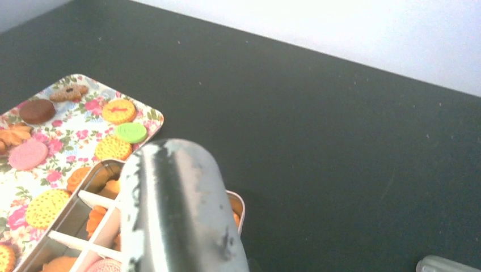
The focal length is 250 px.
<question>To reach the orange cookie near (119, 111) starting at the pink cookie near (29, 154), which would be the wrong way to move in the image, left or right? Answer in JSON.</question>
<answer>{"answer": "left"}</answer>
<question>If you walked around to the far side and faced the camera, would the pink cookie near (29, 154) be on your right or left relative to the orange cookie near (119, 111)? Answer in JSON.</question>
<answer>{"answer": "right"}</answer>
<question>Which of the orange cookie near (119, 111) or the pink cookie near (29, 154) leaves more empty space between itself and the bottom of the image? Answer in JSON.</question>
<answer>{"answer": "the orange cookie"}</answer>
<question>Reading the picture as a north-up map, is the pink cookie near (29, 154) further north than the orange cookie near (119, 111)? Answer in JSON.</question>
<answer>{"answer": "no"}</answer>
